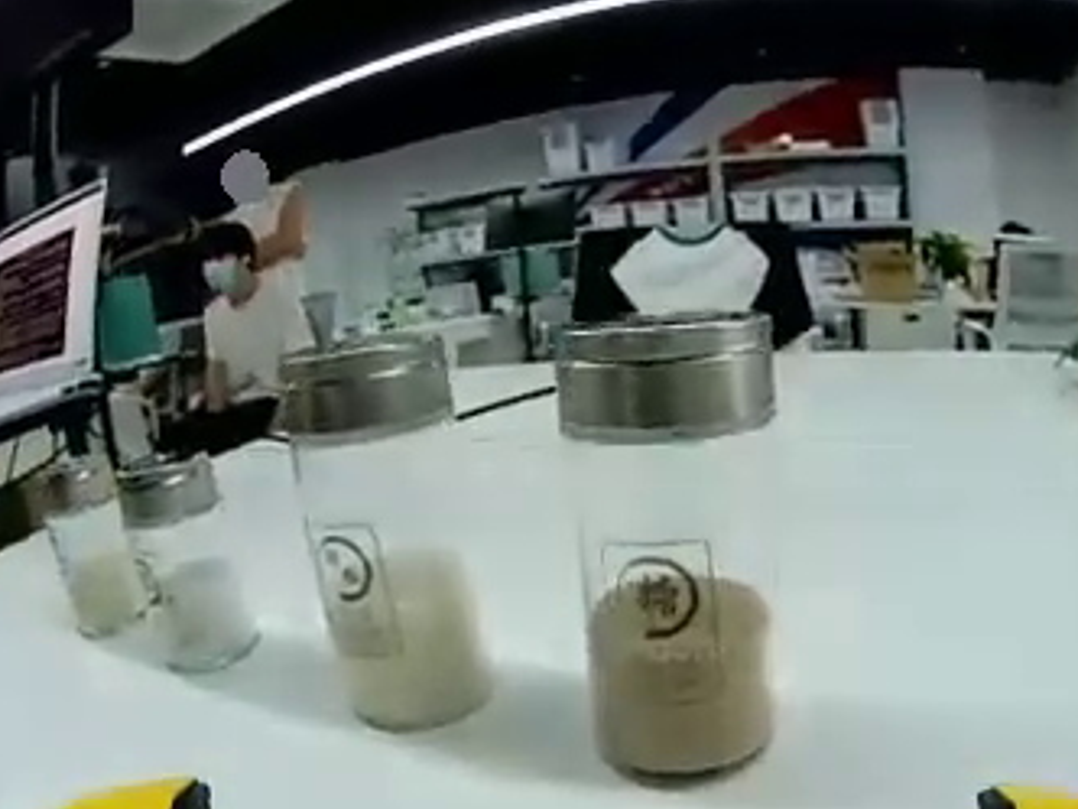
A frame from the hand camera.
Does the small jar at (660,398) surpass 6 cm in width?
no

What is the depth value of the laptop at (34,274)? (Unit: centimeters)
Maybe 62.3 cm.

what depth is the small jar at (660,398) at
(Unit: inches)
Approximately 5.6 in.

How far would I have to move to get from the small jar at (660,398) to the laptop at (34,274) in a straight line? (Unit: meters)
Approximately 0.904 m.

